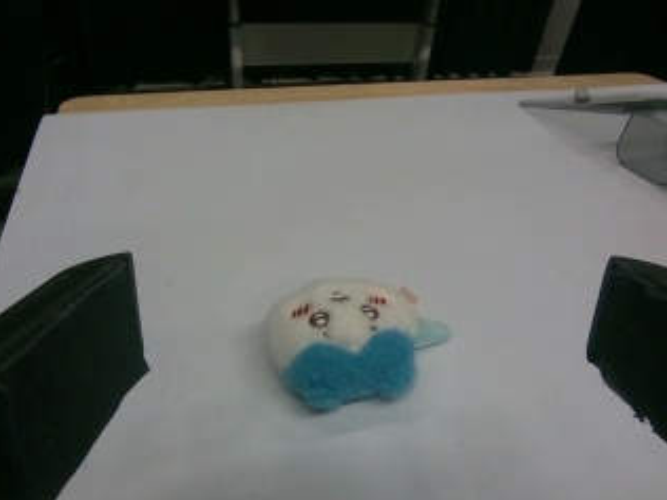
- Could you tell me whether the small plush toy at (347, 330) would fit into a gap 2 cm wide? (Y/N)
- N
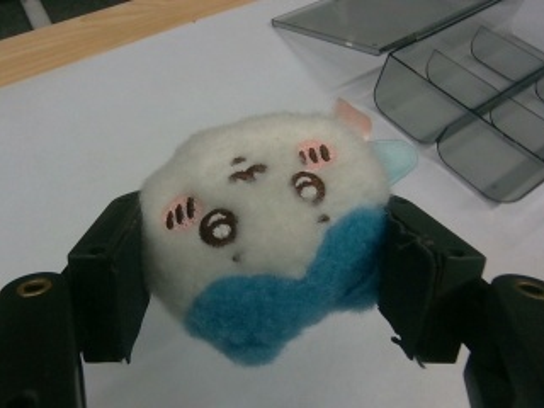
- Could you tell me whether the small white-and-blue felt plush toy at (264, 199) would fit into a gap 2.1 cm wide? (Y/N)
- N
